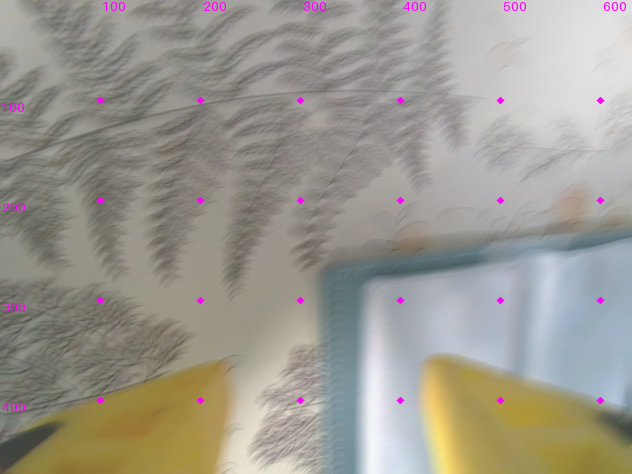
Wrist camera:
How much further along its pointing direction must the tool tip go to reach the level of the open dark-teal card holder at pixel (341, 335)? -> 26 mm
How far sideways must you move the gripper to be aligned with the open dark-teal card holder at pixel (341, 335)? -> right by 5 mm
